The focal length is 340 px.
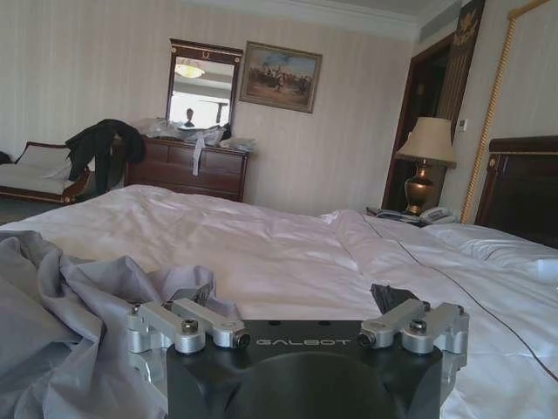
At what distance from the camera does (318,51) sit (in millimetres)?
3635

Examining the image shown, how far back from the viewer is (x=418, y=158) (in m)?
2.47

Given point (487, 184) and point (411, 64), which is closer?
point (487, 184)

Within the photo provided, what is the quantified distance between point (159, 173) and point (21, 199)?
162.3cm

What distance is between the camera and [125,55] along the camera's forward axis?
11.722 feet

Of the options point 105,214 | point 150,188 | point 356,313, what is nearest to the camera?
point 356,313

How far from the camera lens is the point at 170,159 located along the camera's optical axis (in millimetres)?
3297

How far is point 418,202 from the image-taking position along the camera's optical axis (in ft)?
8.46

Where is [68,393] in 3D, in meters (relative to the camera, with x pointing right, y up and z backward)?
(-0.211, -0.185, -0.345)

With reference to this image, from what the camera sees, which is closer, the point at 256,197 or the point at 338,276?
the point at 338,276

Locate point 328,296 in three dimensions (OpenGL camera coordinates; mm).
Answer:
(122, -194, -788)

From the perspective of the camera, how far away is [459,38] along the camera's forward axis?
2.69 metres

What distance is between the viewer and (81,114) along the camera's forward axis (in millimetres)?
3662

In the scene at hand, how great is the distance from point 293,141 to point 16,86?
118.67 inches

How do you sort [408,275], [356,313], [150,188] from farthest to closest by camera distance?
[150,188]
[408,275]
[356,313]

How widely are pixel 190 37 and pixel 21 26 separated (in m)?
1.73

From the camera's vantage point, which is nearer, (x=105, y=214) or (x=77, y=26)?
(x=105, y=214)

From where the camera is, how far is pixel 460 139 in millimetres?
2532

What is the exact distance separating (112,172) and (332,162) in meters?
2.27

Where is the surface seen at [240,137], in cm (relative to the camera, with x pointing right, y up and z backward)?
(-38.6, 82.4, -376.5)

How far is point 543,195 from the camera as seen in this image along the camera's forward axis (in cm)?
167.6

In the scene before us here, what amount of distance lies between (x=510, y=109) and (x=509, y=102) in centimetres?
5.2

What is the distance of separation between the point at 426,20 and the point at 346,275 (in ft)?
11.47
